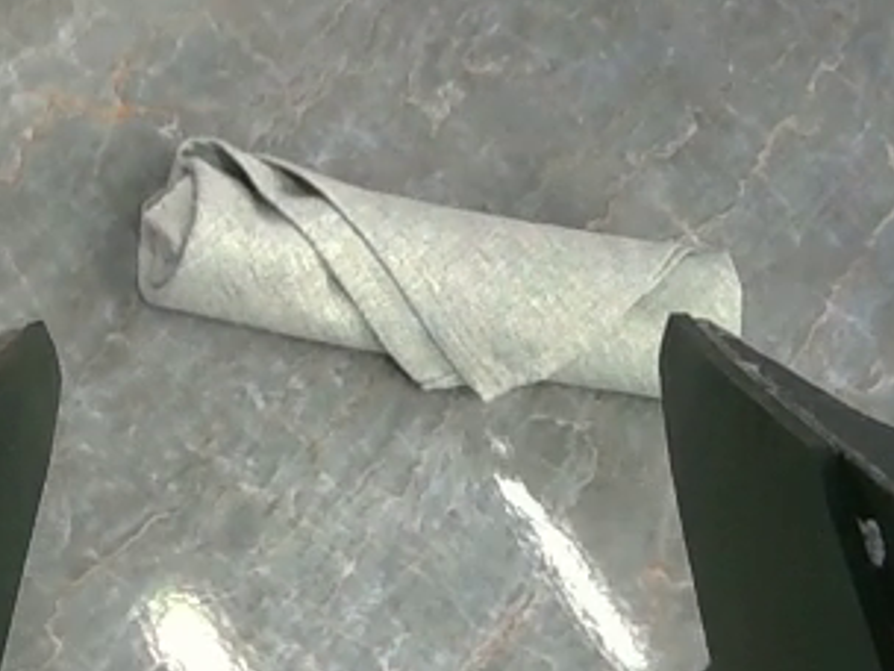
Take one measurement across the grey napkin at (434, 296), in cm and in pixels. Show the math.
True size ≈ 6.4 cm
Edge pixels: (416, 379), (454, 209)
Size in the image = √((454 − 416)² + (379 − 209)²) = 174 px
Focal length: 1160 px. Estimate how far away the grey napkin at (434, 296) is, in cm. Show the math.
Distance from the camera = focal length × true size ÷ size in the image = 1160 × 6.4 ÷ 174 = 42.7 cm
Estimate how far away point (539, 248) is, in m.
0.430
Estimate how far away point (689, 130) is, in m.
0.561
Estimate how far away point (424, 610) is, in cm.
40.3
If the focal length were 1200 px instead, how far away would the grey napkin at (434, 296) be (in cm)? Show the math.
Distance from the camera = focal length × true size ÷ size in the image = 1200 × 6.4 ÷ 174 = 44.1 cm
